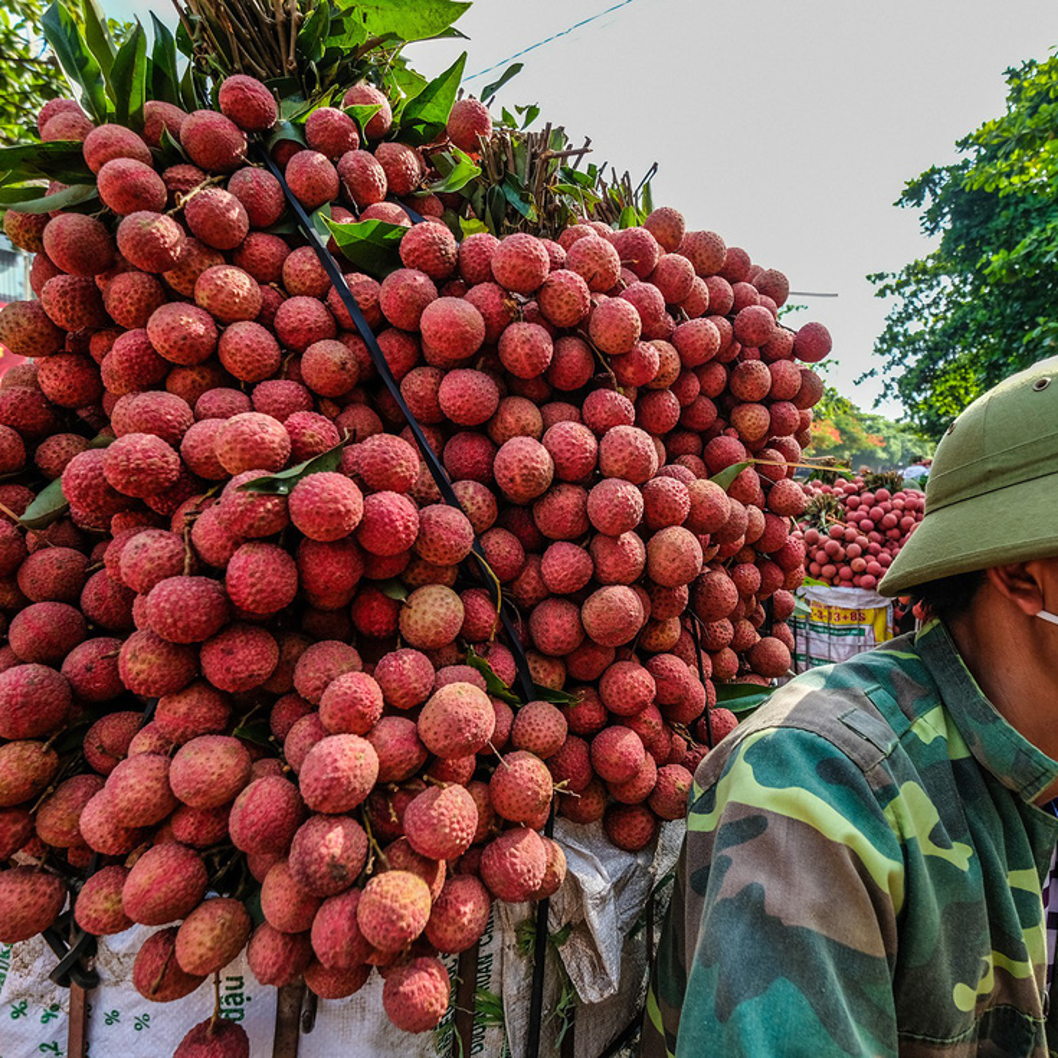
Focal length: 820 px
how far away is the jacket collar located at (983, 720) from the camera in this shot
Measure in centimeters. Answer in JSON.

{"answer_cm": 43.3}

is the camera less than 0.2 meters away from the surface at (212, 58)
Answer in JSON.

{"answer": false}

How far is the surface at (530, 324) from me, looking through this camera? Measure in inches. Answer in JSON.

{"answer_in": 18.2}

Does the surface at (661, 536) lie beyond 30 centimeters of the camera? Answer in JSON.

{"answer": true}

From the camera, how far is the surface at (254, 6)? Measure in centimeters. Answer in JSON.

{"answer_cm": 49.6}

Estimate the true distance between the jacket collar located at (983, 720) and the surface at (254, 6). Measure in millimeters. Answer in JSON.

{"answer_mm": 587}

